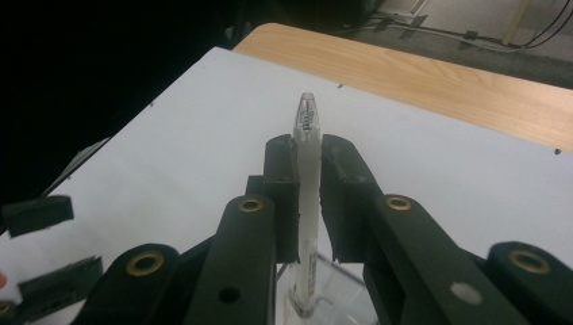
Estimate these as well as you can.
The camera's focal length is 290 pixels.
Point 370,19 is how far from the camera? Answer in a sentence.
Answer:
Along the camera's viewing axis, point 370,19 is 1568 mm out.
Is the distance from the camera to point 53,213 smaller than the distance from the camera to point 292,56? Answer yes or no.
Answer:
yes
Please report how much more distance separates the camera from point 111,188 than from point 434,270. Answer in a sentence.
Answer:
In this image, point 111,188 is behind point 434,270 by roughly 255 mm.
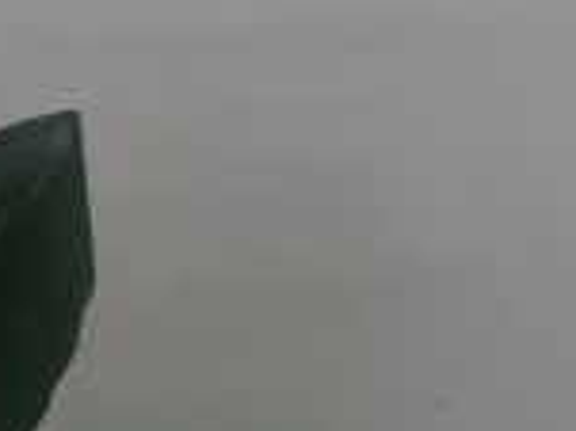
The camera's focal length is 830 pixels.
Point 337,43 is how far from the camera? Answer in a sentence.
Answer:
Along the camera's viewing axis, point 337,43 is 181 mm out.
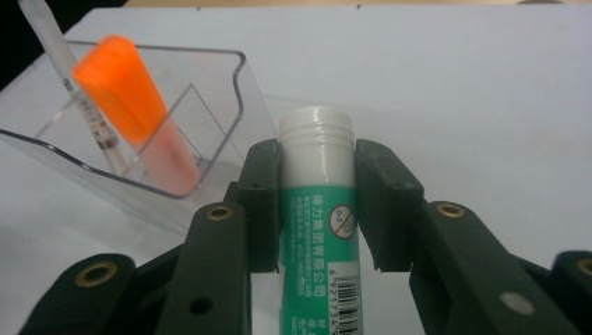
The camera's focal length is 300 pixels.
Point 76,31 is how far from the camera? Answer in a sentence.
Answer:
Along the camera's viewing axis, point 76,31 is 426 mm out.
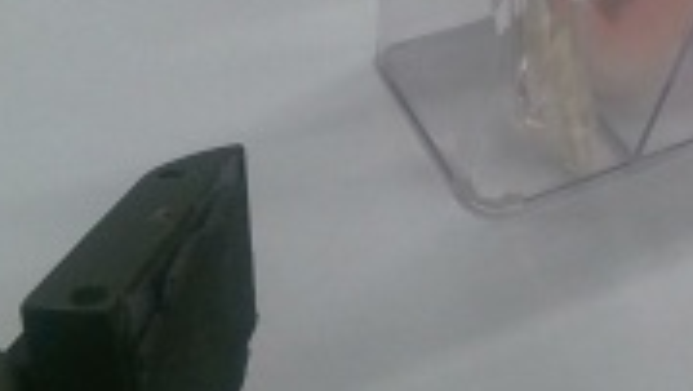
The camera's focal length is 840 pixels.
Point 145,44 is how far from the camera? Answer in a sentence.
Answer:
Along the camera's viewing axis, point 145,44 is 221 mm out.
